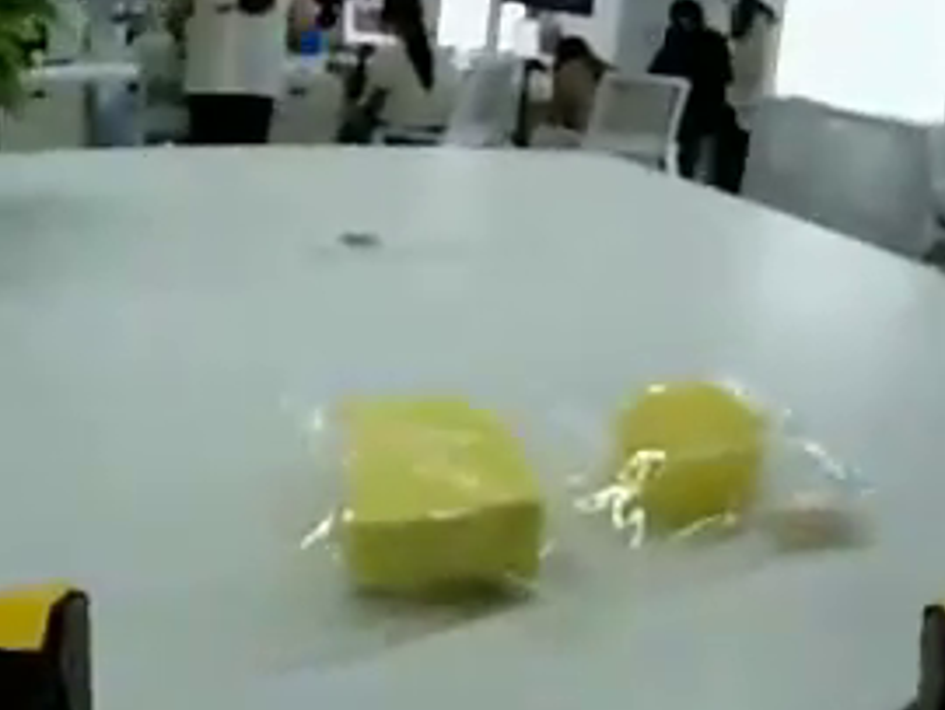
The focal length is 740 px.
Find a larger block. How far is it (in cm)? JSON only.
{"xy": [439, 494], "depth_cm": 25.3}
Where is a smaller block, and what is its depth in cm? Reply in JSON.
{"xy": [691, 449], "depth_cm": 31.0}
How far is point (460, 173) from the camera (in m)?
1.08
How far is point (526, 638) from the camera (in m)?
0.24
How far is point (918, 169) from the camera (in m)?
1.53
